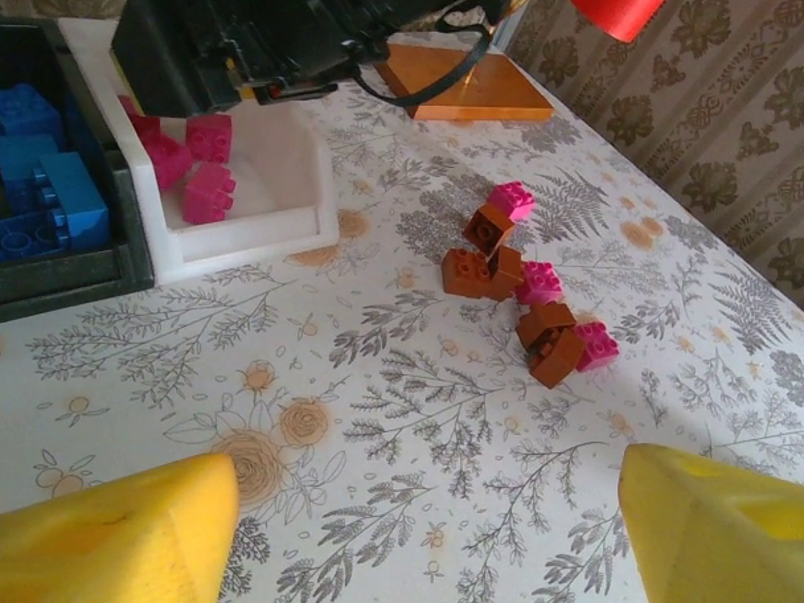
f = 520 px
Suppose the orange-brown brick seen at <464, 273> and the blue brick seen at <21, 110> switched positions. On which side of the blue brick seen at <21, 110> would the orange-brown brick seen at <464, 273> then be, right or left?
left
Suppose the arm on whichever side of the frame is closer handles the blue brick seen at <21, 110>. Is that the left-side arm?
yes
Sweeping a ruler's edge bottom-to-top across the picture, which object does it meet first, the blue brick seen at <21, 110> or the orange-brown brick seen at <464, 273>?
the orange-brown brick
If depth is the z coordinate along the optical axis, pointing away from the lens, is the depth of the blue brick seen at <21, 110> lower than that of the pink lego seen at <509, 199>?
yes
With y measured downward from the top of the image, whose center has the lower y number, the blue brick seen at <21, 110> or the orange-brown brick seen at <464, 273>?
the blue brick
If a ripple spread out evenly in all directions from the camera, which object would it pass first, the blue brick seen at <21, 110> or the pink lego seen at <509, 199>?
the blue brick
